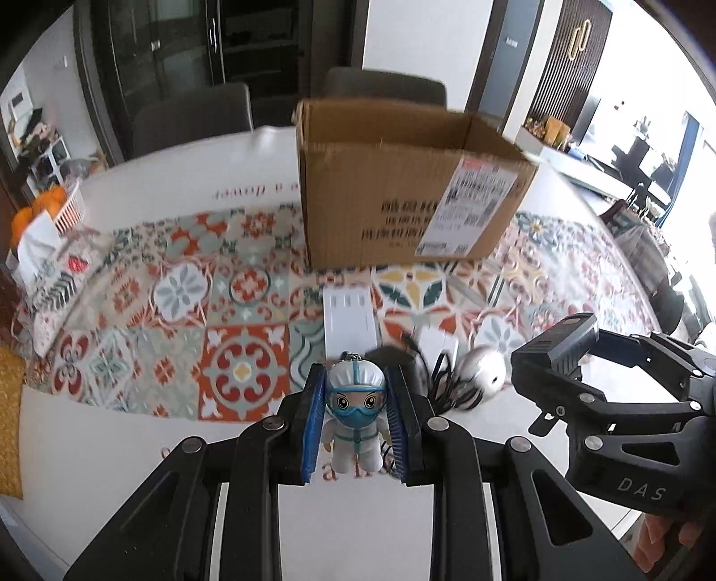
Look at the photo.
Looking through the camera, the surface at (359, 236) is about 10.6 in away.
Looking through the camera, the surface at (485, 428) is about 9.2 in away.
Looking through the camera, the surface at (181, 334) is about 10.2 in away.
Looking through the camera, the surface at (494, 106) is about 105.0 in away.
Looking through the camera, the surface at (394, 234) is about 10.8 in away.
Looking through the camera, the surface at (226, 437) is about 8.4 in away.
